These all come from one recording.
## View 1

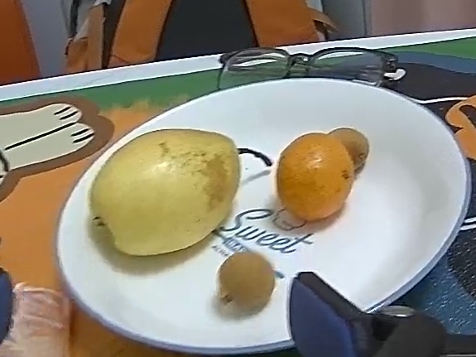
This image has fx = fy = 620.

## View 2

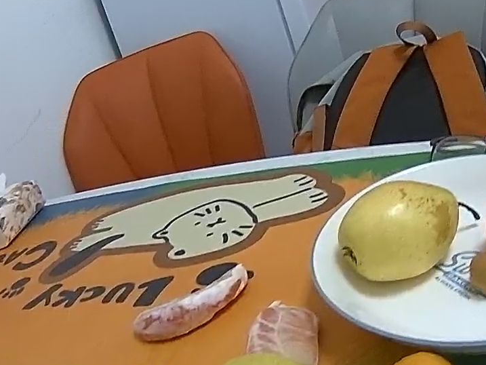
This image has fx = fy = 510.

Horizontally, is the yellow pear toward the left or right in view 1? left
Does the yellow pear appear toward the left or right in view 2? right
